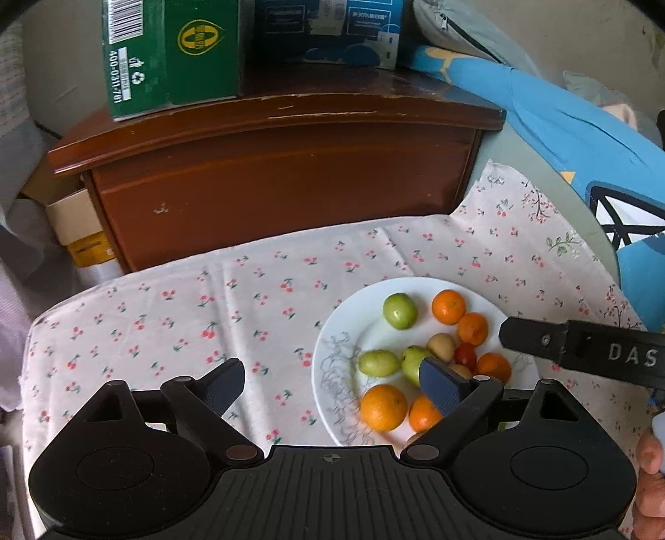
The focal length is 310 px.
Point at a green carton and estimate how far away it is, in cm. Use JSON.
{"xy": [166, 50], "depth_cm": 15.7}
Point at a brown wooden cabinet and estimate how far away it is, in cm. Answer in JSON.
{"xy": [270, 182], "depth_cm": 29.5}
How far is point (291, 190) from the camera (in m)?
0.31
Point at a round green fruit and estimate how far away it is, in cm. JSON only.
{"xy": [400, 310], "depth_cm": 26.2}
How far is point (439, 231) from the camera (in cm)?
38.0
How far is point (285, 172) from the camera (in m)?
0.29
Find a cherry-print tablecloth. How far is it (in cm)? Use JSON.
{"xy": [166, 315], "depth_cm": 27.0}
